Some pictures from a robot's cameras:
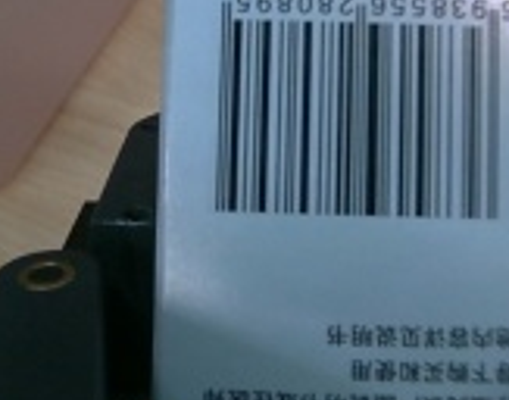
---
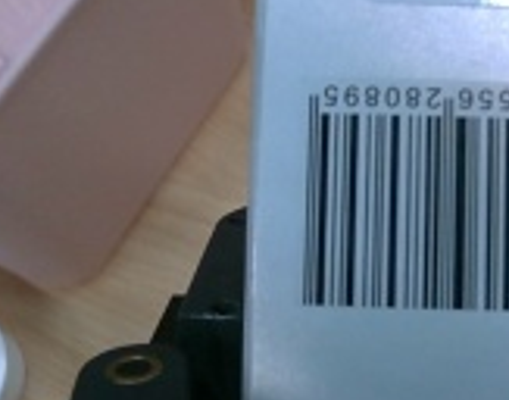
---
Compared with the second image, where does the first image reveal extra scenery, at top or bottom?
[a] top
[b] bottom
b

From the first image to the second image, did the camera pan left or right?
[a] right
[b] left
b

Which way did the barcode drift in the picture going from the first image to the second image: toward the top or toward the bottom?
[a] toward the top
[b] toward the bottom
b

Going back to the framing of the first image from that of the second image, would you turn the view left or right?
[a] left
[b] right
b

